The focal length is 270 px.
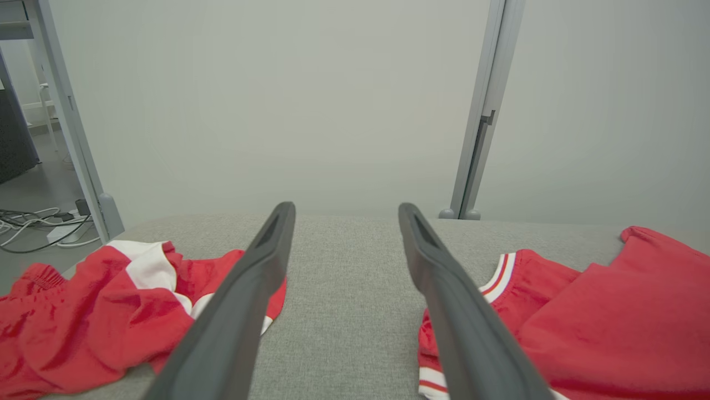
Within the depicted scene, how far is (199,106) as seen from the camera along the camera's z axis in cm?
63.6

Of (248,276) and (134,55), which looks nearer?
(248,276)

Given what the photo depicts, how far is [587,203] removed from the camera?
721 mm

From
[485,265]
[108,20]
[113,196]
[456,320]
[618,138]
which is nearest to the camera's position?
[456,320]

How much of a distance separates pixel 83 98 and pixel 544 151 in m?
1.14

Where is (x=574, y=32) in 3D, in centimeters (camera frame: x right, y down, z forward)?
(46.6, -34.2, 55.8)

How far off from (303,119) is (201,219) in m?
0.33

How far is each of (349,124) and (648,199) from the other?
83.7 cm

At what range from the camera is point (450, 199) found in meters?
0.73

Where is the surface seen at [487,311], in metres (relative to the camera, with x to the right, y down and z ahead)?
(0.031, 0.028, 0.064)

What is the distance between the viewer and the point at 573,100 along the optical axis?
0.61 m

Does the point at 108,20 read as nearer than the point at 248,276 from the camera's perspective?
No

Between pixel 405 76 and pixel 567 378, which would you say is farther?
pixel 405 76

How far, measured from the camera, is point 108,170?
2.318 feet

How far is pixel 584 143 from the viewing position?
656mm

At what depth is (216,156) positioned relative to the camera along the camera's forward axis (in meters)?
0.69

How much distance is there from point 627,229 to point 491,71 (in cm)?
40.2

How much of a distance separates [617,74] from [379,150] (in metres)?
0.56

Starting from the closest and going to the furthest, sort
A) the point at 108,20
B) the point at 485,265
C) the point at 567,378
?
the point at 567,378 < the point at 485,265 < the point at 108,20

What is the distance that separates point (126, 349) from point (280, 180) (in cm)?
54.6

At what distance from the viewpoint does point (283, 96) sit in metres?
0.62

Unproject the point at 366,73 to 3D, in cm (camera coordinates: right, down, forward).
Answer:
(2.5, -26.5, 60.2)

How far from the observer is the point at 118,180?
28.27 inches
